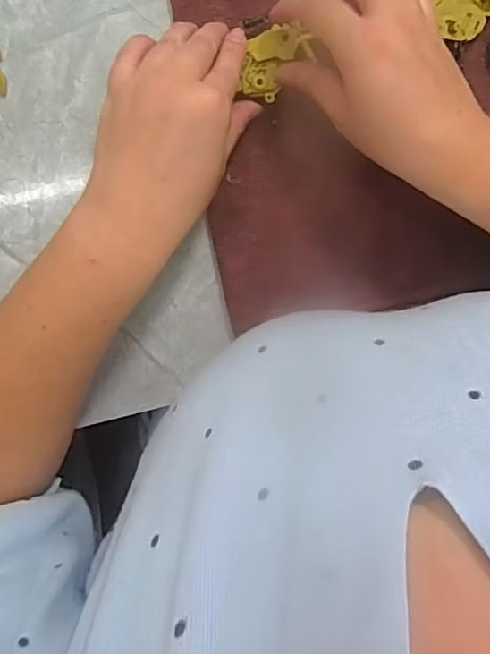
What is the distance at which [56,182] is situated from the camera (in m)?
0.34

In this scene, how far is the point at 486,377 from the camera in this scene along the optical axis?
25.3cm

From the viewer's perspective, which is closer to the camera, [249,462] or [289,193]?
[249,462]

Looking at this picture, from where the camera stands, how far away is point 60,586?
28.5 centimetres

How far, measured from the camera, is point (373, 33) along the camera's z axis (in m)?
0.24

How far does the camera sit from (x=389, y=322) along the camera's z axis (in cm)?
29.5

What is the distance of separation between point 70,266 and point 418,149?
0.18 metres

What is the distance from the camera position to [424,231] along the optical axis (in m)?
0.33

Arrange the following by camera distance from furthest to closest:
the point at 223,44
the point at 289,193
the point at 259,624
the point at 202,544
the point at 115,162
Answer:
the point at 289,193 → the point at 223,44 → the point at 115,162 → the point at 202,544 → the point at 259,624

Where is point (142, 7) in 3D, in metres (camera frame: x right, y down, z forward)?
(-0.067, -0.209, 0.316)

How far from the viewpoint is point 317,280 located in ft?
1.13

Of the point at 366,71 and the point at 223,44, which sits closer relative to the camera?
the point at 366,71

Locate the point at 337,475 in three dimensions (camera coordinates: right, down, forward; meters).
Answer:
(0.037, 0.055, 0.238)

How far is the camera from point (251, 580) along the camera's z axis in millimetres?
219

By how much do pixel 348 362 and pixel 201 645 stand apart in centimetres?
12.6

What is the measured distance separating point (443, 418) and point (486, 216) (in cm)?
10.6

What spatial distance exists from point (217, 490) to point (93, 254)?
119 mm

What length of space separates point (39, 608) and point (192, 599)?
89 millimetres

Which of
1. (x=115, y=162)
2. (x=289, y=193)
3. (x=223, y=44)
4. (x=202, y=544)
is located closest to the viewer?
(x=202, y=544)

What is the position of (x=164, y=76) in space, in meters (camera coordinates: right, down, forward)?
(-0.041, -0.129, 0.256)

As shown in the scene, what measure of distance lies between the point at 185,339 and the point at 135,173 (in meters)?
0.13

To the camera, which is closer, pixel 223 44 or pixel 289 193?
pixel 223 44

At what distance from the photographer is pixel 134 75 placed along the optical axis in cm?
26.5
